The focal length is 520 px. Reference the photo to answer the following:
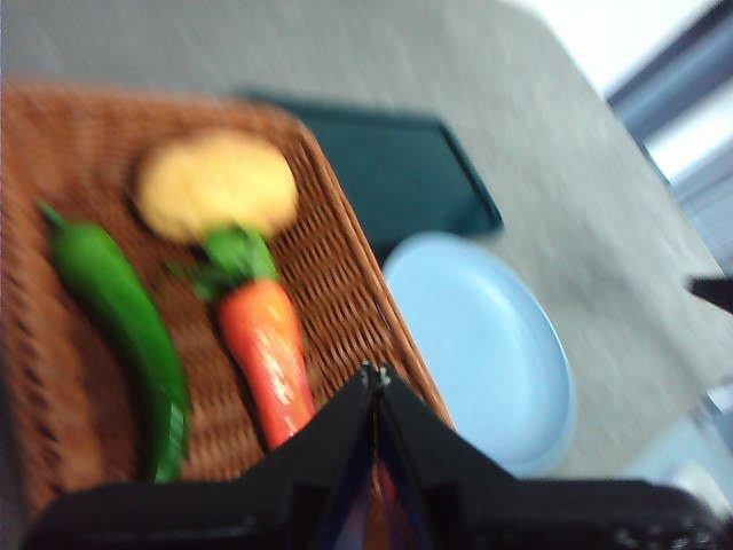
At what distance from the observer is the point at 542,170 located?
70.5cm

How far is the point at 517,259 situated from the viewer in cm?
55.3

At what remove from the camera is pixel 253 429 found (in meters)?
0.285

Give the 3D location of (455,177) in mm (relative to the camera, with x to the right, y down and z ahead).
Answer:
(87, -107, 565)

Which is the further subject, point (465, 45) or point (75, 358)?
point (465, 45)

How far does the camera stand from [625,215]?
2.564 ft

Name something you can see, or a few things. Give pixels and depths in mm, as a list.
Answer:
- brown wicker basket (345, 288): 330 mm
- tan potato (218, 182): 289 mm
- green pepper (116, 309): 249 mm
- orange-red carrot (268, 356): 277 mm

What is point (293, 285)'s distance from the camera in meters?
0.346

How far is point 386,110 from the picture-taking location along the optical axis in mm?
560

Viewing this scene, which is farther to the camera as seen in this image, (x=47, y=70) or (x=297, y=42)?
(x=297, y=42)

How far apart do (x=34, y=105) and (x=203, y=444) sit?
19.2 centimetres

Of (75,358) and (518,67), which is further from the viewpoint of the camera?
(518,67)

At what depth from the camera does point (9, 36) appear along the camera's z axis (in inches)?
13.85

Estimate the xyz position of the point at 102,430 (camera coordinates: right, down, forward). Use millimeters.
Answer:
(-126, 72, 242)

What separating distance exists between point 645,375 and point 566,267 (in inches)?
5.67

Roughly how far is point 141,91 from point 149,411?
256 millimetres

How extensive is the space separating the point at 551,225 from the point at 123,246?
19.42 inches

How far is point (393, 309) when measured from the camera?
12.56 inches
